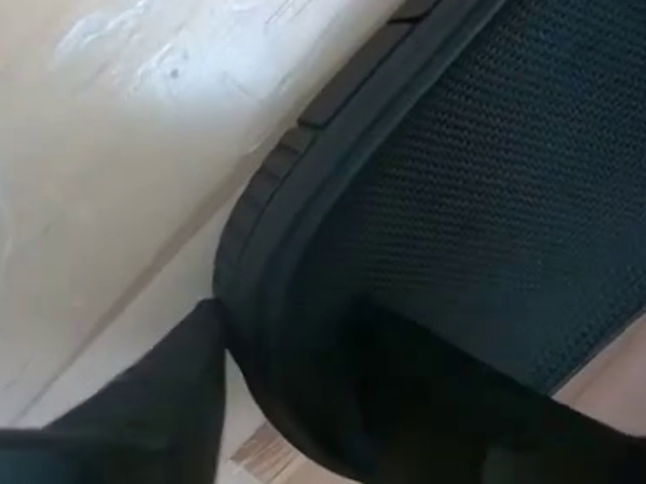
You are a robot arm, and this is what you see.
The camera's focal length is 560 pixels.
- Camera-to-spot at <402, 309> range?
- Its depth is about 0.103 m.
- Camera-to-spot at <141, 297> range?
- Its depth is about 0.095 m.
- Camera-to-spot at <355, 186> range?
- Its depth is about 0.088 m.
- Camera-to-spot at <546, 13> range?
- Its depth is about 0.091 m.
- Camera-to-spot at <537, 35> range?
- Its depth is about 0.092 m.
- Camera-to-spot at <398, 269> range?
- Its depth is about 0.099 m.
- How far is the spot at <117, 56> from me, looking through this camera?
- Approximately 0.080 m.
